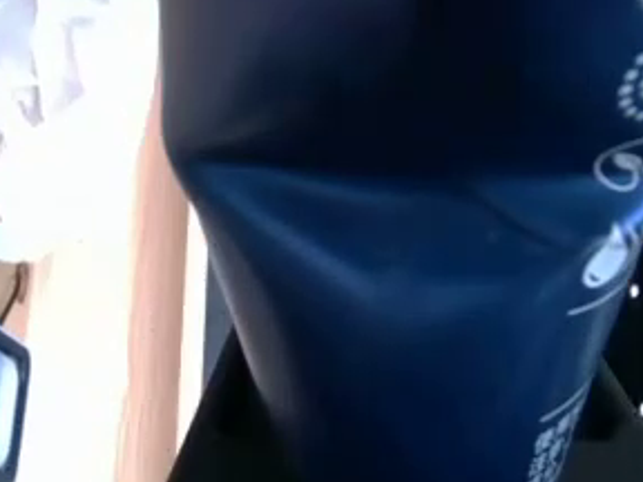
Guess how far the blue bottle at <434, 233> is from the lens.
5.2 cm
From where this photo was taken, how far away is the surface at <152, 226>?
77.3 cm
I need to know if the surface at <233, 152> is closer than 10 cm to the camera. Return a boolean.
true
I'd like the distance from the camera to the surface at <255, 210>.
5.3 cm
